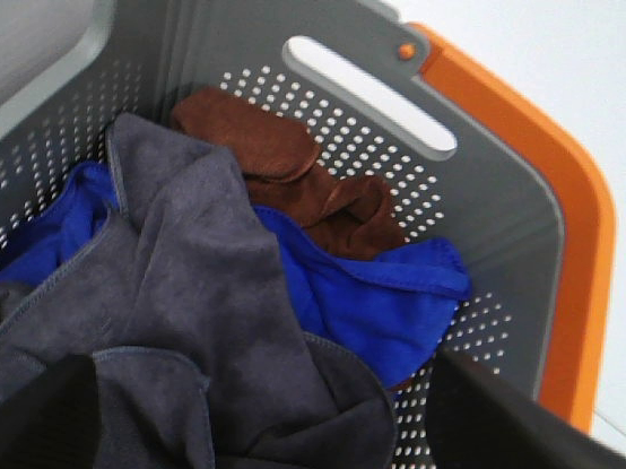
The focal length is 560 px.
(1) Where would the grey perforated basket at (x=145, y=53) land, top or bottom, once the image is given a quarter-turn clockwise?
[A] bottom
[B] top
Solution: B
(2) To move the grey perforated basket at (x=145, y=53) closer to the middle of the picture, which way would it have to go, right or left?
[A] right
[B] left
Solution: A
